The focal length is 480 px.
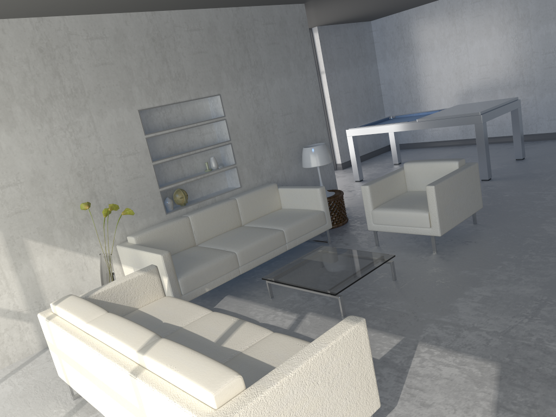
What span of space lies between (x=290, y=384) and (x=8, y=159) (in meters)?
2.97

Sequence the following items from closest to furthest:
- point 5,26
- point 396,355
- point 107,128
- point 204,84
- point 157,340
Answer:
point 157,340 < point 396,355 < point 5,26 < point 107,128 < point 204,84

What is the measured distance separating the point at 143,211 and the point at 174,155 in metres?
0.61

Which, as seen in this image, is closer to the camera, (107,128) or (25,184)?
(25,184)

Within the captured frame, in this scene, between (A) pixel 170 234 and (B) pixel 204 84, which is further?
(B) pixel 204 84

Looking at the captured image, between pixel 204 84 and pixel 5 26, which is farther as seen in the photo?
pixel 204 84

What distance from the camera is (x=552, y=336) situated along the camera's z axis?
2.63 m

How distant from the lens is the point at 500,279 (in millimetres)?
3381

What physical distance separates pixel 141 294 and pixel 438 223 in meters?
2.41

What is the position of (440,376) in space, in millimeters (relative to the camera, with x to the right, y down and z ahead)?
(842, 870, 2492)

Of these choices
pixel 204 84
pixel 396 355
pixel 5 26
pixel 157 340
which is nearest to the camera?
pixel 157 340

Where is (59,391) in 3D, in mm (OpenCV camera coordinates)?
(-1421, 1194, 3138)

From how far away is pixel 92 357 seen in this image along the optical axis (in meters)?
2.30

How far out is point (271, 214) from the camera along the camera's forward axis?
196 inches

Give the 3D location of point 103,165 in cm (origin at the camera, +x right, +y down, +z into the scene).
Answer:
(-149, -37, 411)

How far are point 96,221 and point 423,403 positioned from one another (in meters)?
2.97

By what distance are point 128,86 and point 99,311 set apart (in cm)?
237

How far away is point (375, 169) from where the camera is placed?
8152mm

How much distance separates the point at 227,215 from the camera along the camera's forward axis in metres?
4.71

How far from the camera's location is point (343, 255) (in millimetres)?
3941

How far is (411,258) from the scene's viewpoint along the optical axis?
13.4 ft

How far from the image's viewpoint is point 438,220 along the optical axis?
3967 mm

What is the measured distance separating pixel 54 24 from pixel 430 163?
3.43m
